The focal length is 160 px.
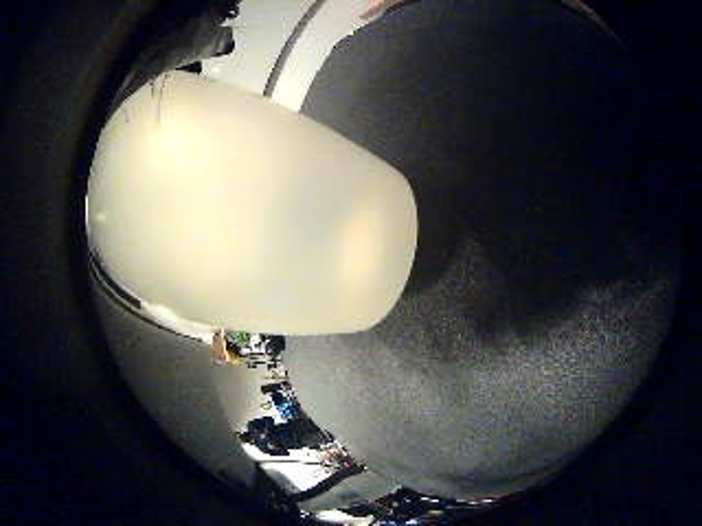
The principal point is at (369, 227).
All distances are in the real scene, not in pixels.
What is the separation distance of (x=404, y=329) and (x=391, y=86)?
137 millimetres

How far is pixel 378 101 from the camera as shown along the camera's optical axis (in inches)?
3.83

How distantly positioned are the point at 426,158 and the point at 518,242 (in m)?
0.046

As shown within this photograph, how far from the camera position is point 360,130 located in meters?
0.110

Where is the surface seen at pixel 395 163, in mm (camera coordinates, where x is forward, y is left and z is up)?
(78, -5, 31)

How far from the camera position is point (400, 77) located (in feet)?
0.270

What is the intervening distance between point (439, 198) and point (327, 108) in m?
0.217

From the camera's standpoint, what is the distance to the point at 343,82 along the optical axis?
6.16 inches

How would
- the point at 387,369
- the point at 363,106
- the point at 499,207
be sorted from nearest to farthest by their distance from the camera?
the point at 499,207 → the point at 387,369 → the point at 363,106

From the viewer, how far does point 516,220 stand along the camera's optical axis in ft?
0.126

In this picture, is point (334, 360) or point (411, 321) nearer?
point (411, 321)

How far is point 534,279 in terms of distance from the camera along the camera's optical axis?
32 mm

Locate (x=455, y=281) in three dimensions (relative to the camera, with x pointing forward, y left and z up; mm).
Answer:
(50, -23, -18)

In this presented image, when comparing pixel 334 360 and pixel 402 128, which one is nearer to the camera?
pixel 402 128

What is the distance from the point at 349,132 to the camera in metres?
0.123

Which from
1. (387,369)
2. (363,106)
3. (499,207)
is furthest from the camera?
(363,106)

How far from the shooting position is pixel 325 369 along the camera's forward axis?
126mm

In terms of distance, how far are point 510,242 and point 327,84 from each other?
0.329m

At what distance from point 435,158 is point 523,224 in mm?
40

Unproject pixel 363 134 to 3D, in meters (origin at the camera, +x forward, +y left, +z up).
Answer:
(0.106, 0.016, 0.064)

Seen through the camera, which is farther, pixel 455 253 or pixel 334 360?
pixel 334 360

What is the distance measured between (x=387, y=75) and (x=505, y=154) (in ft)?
0.343

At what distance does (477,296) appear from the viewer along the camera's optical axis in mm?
44
